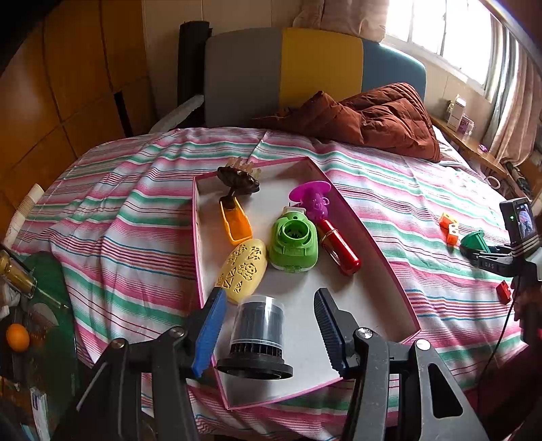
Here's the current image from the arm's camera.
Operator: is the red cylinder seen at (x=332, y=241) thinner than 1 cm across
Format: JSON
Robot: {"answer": false}
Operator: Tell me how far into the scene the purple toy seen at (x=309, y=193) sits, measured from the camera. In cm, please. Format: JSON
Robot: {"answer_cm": 24.6}
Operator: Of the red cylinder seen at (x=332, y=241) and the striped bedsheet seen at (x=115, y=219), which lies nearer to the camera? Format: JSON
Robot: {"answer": "red cylinder"}
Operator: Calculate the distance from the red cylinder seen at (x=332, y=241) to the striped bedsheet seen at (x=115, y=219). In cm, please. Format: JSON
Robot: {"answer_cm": 31.3}
